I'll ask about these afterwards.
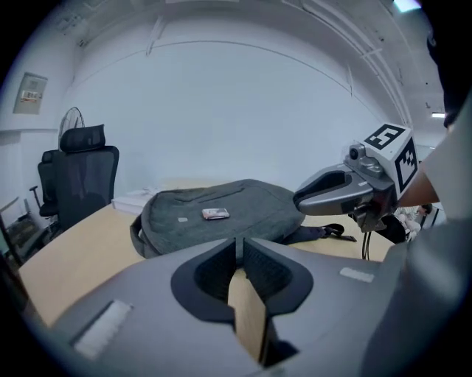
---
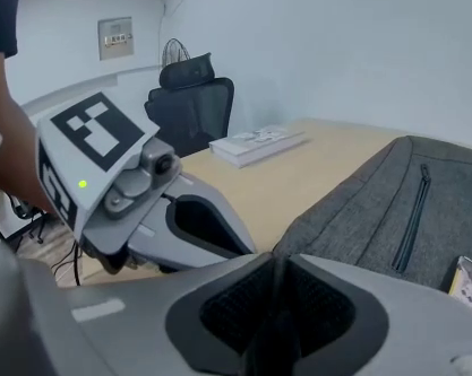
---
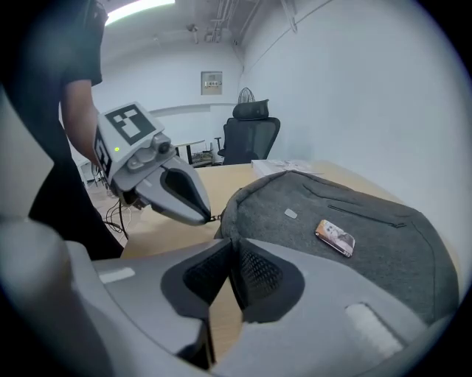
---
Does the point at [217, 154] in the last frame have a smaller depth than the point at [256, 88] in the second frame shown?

No.

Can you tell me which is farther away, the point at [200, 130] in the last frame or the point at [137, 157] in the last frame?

The point at [200, 130] in the last frame.

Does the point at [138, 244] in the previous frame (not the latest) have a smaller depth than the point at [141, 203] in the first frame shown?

Yes.

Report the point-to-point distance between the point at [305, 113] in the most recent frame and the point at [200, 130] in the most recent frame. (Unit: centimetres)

~201.9 cm.

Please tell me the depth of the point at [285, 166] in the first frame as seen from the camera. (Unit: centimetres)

~95.5 cm.

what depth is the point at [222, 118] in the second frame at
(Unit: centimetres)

~82.8 cm.

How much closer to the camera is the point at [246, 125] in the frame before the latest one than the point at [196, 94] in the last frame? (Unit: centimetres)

55.1 cm.

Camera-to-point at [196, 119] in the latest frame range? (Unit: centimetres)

~206.6 cm.

